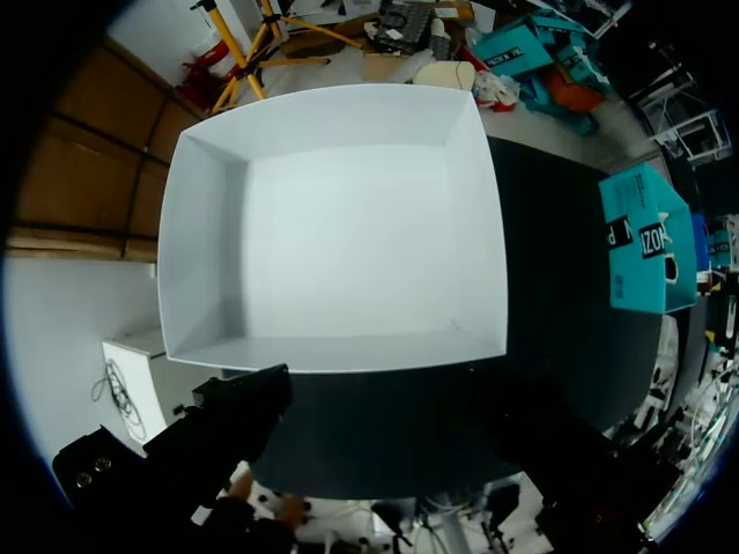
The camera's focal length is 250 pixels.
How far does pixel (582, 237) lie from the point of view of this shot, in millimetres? 338
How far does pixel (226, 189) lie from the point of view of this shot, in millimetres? 348
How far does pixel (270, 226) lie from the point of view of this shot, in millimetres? 346
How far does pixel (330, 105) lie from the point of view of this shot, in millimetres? 237
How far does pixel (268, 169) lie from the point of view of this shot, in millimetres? 347
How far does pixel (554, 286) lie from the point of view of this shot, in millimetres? 338
